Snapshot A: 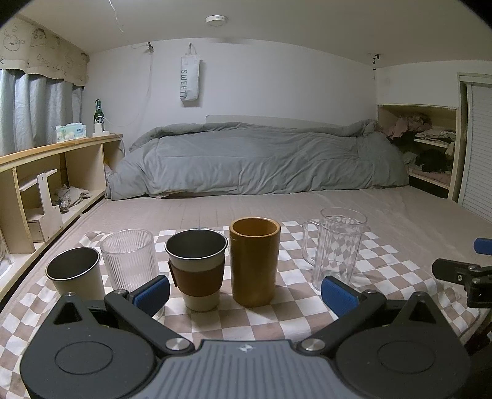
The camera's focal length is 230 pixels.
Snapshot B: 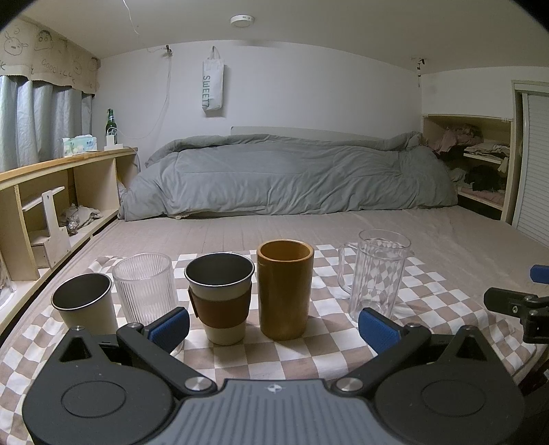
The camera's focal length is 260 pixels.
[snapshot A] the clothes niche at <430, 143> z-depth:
110 cm
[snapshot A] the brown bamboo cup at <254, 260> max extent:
14 cm
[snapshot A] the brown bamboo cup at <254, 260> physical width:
6 cm
